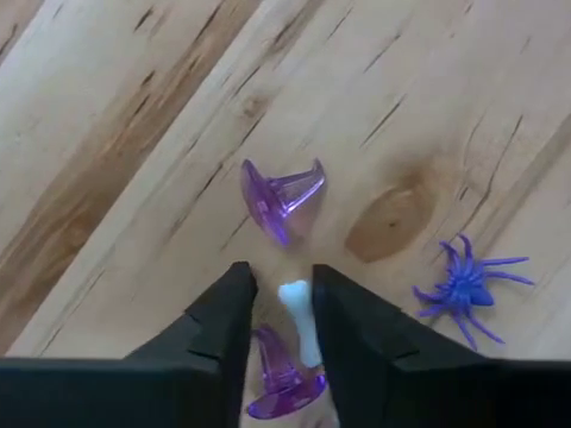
[request] In the actual world, point (368, 68) is how far from point (217, 134)?
[reply] Looks like 0.044 metres.
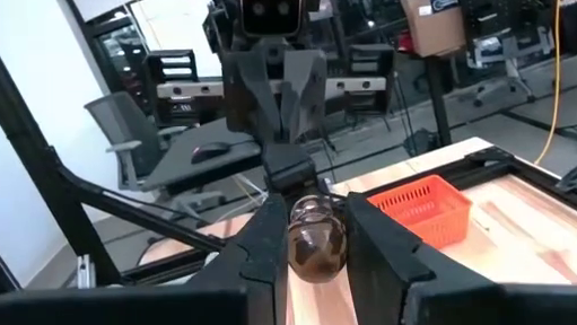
[request] In the actual world, point (477, 116) is how far from point (263, 55)?
[reply] Looks like 3.192 metres.
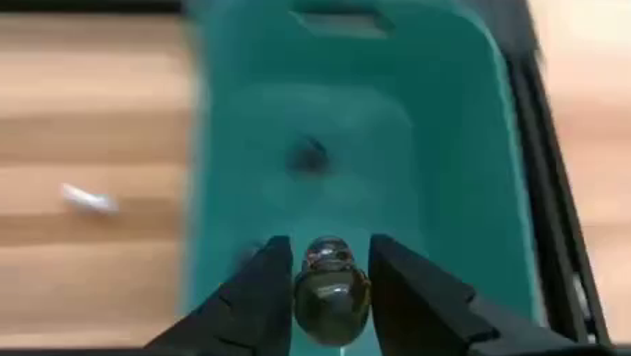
[request] In the actual world, point (606, 196) is how far from point (47, 133)?
[reply] Looks like 0.345 metres.
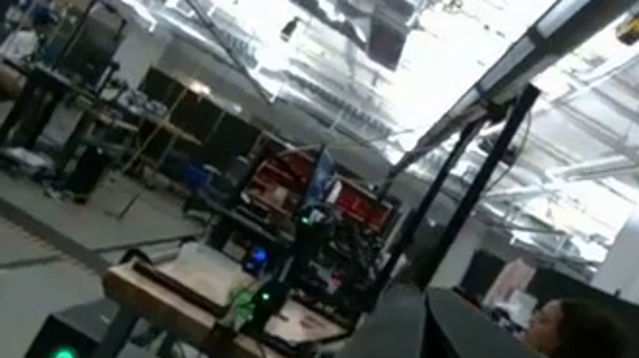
[request] In the actual world, point (529, 238) is how far from point (428, 6)?
[reply] Looks like 2.107 metres.
